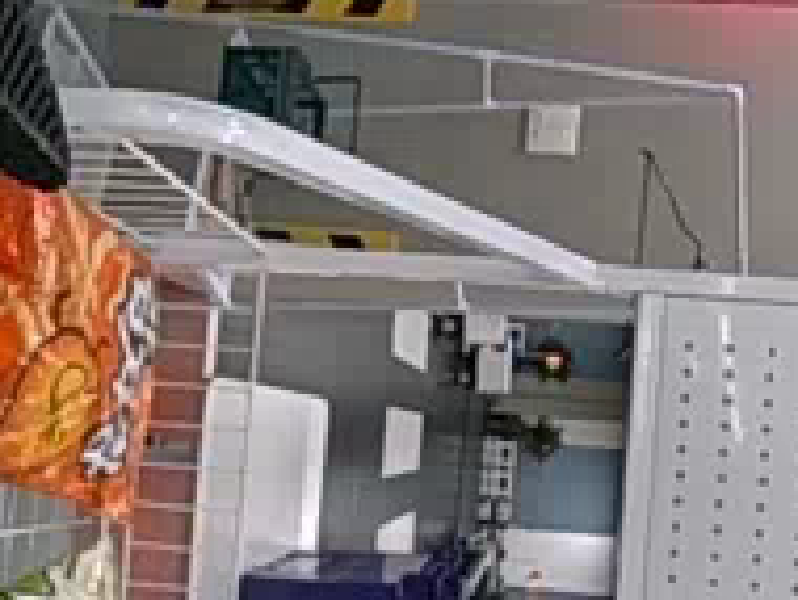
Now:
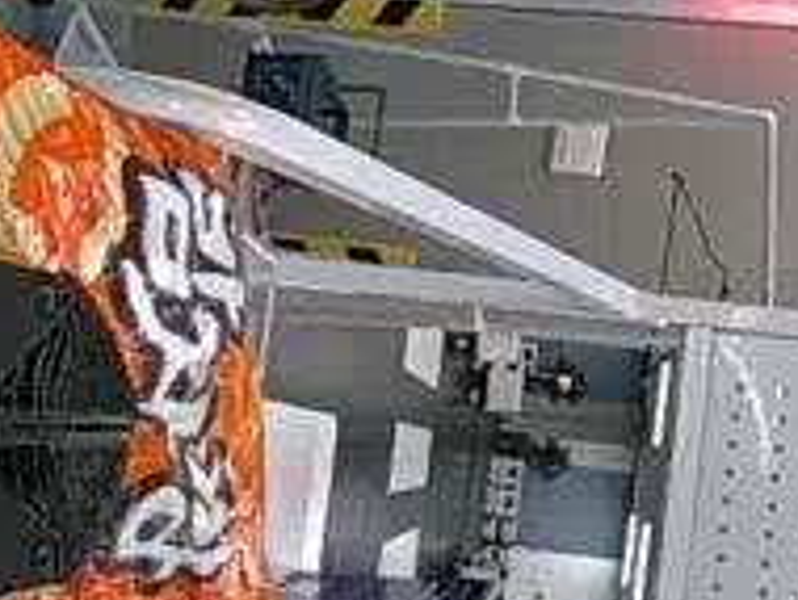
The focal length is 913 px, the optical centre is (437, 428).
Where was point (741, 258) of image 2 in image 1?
[713, 231]
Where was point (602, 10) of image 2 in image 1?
out of view
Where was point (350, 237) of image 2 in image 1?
[333, 226]
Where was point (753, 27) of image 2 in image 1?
[720, 3]
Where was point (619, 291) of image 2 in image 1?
[577, 264]
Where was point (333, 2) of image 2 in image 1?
out of view
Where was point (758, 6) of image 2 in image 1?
out of view
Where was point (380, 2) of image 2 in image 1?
out of view
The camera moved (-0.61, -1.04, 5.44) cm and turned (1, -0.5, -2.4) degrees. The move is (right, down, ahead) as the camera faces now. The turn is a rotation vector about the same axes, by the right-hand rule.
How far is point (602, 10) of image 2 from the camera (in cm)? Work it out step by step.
Match in image 1: out of view, so can't triangulate
Depth by eye ≈ 224.6 cm
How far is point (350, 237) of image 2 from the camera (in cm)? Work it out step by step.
Match in image 1: (333, 226)
Lens distortion: small
With the camera's turn undone = (333, 226) rotated by (-1, 0.5, 2.4) degrees = (350, 239)
Parallax in y = 239 - 237 = 2 px, too small to triangulate
Depth by eye ≈ 222.2 cm
